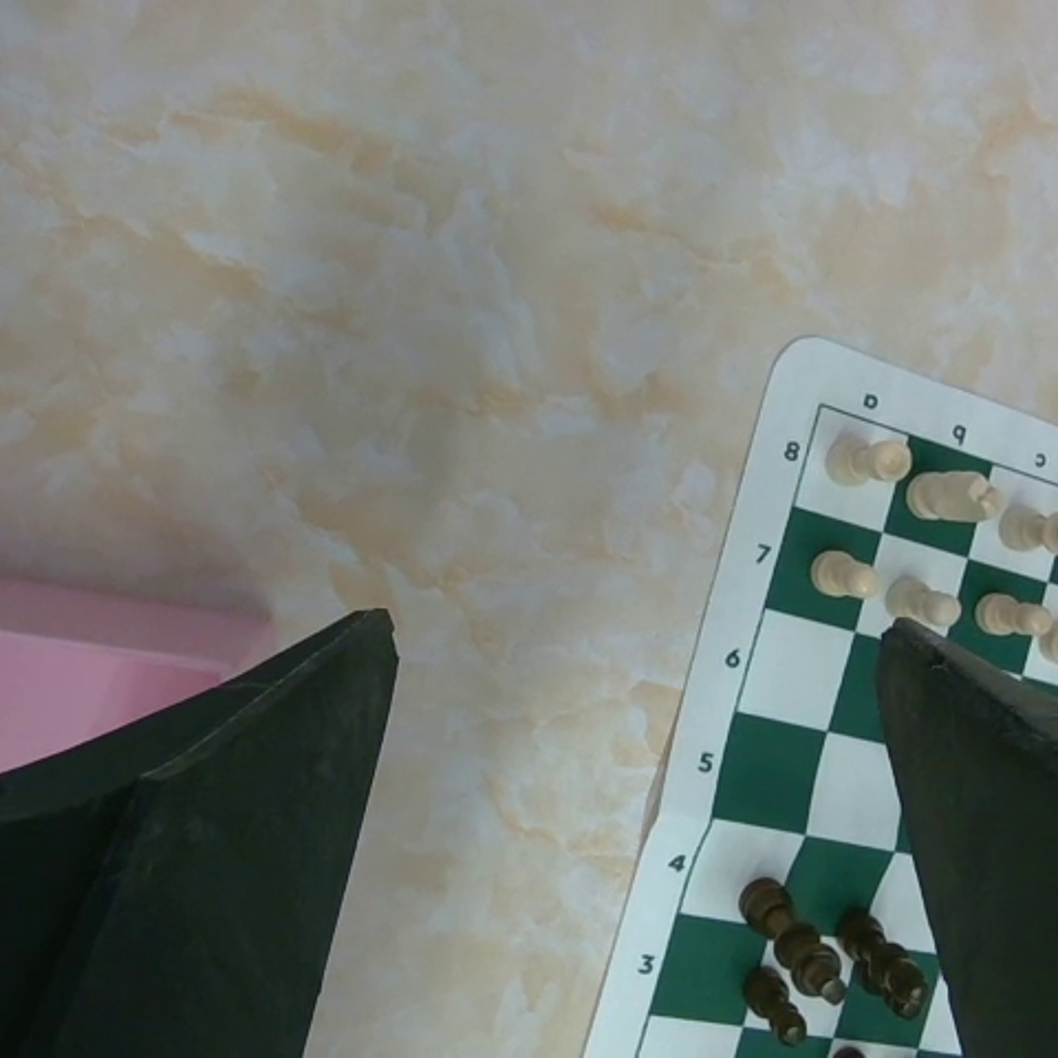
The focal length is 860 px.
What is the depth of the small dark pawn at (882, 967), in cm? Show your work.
True size: about 3.9 cm
Opposite edges: (841, 922), (920, 1008)
Apparent size = sqrt((920 - 841)^2 + (1008 - 922)^2) = 117 px
Depth = focal length * true size / apparent size = 860 * 3.9 / 117 = 28.7 cm
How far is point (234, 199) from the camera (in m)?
0.254
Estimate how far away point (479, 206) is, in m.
0.271
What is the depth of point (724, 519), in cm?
29.6
